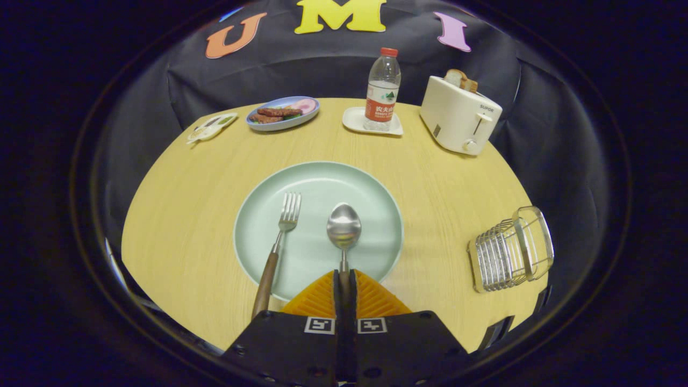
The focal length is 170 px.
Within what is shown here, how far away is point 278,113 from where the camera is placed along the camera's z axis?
14.37 inches

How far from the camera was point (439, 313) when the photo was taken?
0.459 feet

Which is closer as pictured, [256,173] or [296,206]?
[296,206]

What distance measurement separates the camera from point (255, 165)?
0.964 feet

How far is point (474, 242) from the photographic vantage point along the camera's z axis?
18.3cm

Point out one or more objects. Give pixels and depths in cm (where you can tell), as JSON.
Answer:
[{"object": "wire cutlery holder", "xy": [508, 250]}, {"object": "water bottle", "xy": [382, 91]}, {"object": "pale green plate", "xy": [371, 188], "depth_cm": 24.0}, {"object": "steel spoon", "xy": [344, 226], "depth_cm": 19.0}, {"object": "white toaster", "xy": [457, 115], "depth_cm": 25.4}, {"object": "fork", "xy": [279, 236], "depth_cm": 19.3}]

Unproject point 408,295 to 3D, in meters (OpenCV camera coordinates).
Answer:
(0.069, 0.130, 0.160)

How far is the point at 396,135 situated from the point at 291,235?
33.0 centimetres

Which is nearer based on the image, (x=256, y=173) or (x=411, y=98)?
(x=256, y=173)

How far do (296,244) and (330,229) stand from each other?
0.168ft

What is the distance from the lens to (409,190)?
0.869 feet

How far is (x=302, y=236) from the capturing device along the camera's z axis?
0.678 ft

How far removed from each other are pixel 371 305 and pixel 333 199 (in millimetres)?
175

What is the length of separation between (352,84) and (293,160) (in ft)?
1.65

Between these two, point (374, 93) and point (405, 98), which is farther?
point (405, 98)

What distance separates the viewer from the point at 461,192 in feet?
0.87

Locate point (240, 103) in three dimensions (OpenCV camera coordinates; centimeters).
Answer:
(-49.4, -49.1, 55.2)

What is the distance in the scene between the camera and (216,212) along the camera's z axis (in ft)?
0.73
